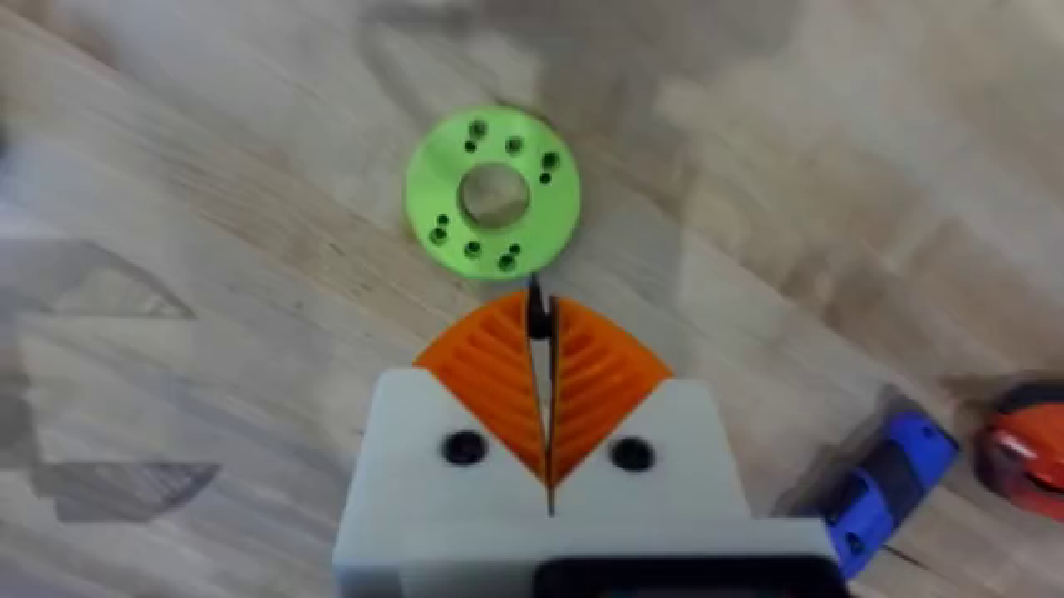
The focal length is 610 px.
**Question:** Does the lime-green holed plastic disc measure less than 4 centimetres from side to side?
1. No 2. Yes
**Answer:** 1

**Question:** Estimate the camera's range to the lime-green holed plastic disc.
1. 29.7 centimetres 2. 15.1 centimetres
**Answer:** 1

